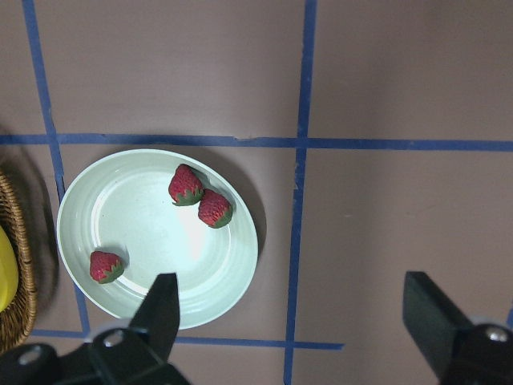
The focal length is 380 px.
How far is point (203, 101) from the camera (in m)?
0.337
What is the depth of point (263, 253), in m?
0.388
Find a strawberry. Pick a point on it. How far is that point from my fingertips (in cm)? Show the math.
Where the fingertips would meet: at (289, 282), depth: about 15.9 cm
Strawberry: at (216, 210), depth: about 34.1 cm
Forward = object depth - fingertip depth = 34.1 - 15.9 = 18.2 cm
Right of the fingertips: about -5.3 cm
Down from the fingertips: about -2.1 cm
Straight-line distance = sqrt(forward^2 + right^2 + down^2) = sqrt(18.2^2 + (-5.3)^2 + (-2.1)^2) = 19.1 cm
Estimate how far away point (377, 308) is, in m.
0.405
